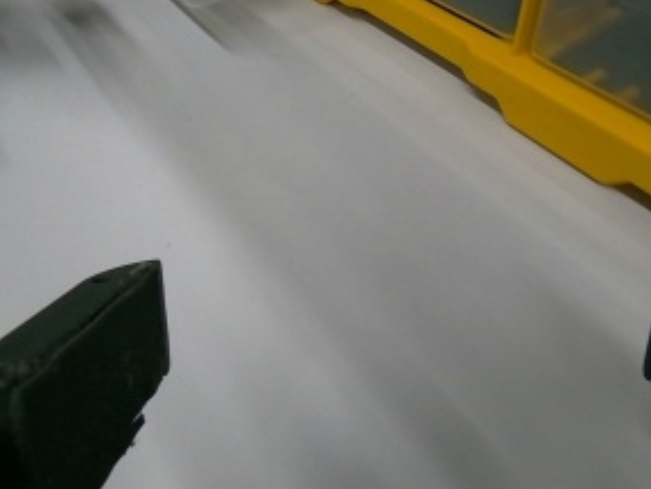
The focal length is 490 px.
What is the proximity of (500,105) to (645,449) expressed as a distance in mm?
141

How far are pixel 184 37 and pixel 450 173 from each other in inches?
6.92

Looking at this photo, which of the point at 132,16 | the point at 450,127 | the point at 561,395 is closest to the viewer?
the point at 561,395

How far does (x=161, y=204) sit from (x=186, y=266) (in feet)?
0.113

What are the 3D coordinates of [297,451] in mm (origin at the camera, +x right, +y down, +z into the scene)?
(-7, 56, 135)

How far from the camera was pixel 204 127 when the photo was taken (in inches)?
8.87

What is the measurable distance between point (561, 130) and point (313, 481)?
15.4 cm

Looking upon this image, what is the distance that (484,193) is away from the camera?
186 mm

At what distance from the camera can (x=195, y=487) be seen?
13.2 cm

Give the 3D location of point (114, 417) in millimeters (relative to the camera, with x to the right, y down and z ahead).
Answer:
(-31, 26, 75)

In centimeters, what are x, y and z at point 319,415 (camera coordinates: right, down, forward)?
(-0.1, 4.8, 14.0)

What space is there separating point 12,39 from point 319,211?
0.760 feet

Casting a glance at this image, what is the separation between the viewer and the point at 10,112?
247 millimetres

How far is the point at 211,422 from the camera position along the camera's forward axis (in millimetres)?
143

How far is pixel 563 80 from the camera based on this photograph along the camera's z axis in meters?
0.187

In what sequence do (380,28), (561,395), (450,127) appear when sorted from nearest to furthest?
(561,395)
(450,127)
(380,28)

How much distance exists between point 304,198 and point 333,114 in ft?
0.171

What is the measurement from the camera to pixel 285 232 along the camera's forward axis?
0.601ft

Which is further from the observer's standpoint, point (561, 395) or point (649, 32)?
point (649, 32)

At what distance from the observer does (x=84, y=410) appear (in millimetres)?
68

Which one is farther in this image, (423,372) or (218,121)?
(218,121)

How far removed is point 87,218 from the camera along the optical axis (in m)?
0.198
